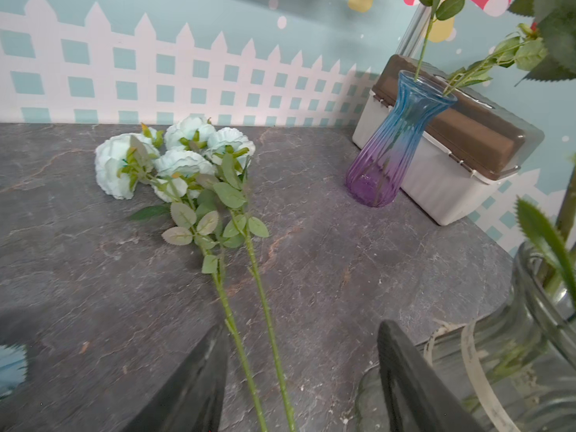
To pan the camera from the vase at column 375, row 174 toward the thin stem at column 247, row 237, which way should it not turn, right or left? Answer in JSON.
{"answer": "right"}
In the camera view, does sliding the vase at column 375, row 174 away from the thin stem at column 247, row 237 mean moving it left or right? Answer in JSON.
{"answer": "right"}
